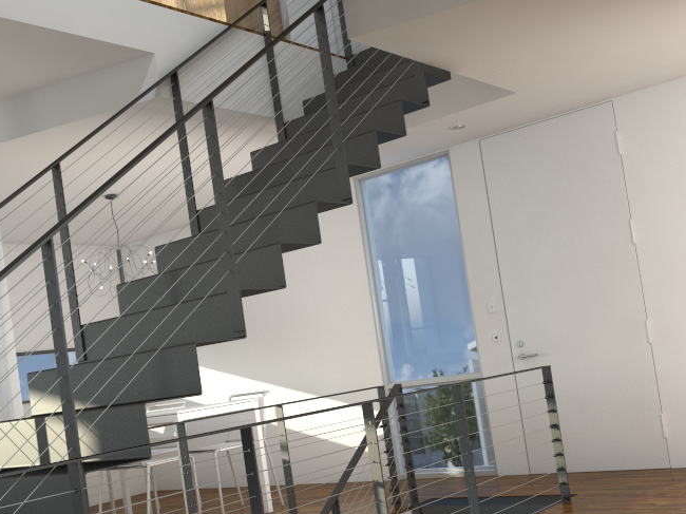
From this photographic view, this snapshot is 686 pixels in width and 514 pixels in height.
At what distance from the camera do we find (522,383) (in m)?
6.01

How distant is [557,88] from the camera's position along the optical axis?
529cm

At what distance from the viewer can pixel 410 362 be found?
660 centimetres

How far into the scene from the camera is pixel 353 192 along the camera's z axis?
682 centimetres

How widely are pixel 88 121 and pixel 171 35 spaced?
580 mm

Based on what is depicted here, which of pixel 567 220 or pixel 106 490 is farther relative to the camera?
pixel 106 490

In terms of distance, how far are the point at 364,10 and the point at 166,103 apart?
3.57 feet

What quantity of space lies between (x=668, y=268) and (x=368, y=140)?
2.35 metres

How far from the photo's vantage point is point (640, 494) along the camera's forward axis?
4740 millimetres

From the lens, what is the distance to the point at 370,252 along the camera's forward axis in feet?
22.3

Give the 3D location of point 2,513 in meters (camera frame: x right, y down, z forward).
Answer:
(-1.03, 0.78, 2.74)

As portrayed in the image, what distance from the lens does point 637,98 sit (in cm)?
562

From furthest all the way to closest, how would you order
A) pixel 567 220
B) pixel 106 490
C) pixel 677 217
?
pixel 106 490
pixel 567 220
pixel 677 217

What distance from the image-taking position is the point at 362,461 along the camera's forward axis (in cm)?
675

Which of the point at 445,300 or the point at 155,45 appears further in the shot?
the point at 445,300

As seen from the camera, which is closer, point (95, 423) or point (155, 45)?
point (95, 423)

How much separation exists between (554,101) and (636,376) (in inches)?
66.2

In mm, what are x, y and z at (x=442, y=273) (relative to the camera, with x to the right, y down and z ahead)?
(680, 119, 6451)

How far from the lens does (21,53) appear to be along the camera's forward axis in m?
4.11

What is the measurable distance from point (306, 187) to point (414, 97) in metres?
0.87

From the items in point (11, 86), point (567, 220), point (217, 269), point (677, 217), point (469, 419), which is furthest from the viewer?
point (469, 419)

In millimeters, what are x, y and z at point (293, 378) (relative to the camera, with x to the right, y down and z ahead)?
(-377, 933, 7136)

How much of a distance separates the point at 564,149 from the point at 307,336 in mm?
2366
